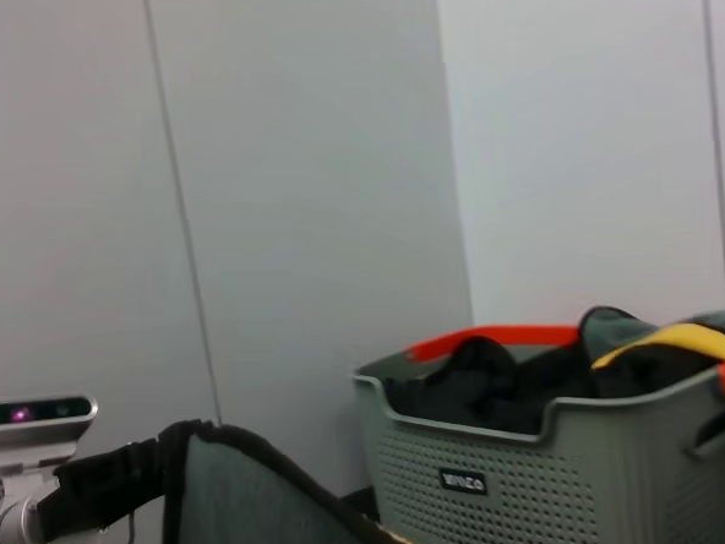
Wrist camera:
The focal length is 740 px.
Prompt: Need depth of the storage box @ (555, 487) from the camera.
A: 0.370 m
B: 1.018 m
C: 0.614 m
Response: C

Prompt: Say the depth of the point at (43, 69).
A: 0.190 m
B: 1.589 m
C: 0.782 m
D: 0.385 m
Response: C

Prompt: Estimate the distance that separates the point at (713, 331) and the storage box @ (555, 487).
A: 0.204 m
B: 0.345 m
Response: A

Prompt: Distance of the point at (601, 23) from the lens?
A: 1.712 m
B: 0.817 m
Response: B

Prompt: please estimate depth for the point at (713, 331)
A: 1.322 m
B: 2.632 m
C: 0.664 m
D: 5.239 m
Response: C

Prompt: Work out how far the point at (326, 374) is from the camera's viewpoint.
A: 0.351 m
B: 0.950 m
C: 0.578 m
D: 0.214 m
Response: B

